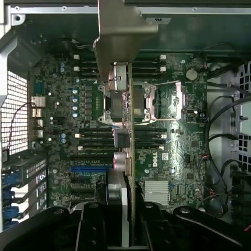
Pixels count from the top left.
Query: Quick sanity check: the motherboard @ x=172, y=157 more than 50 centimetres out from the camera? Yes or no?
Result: No
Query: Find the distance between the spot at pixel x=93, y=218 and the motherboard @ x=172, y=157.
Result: About 29.9 centimetres
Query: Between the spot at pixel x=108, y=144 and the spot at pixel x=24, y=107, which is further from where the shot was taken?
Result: The spot at pixel x=108, y=144
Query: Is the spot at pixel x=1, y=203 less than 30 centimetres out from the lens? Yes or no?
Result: Yes
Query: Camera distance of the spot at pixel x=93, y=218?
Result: About 9.1 centimetres
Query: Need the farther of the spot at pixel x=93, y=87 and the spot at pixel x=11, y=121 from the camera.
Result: The spot at pixel x=93, y=87
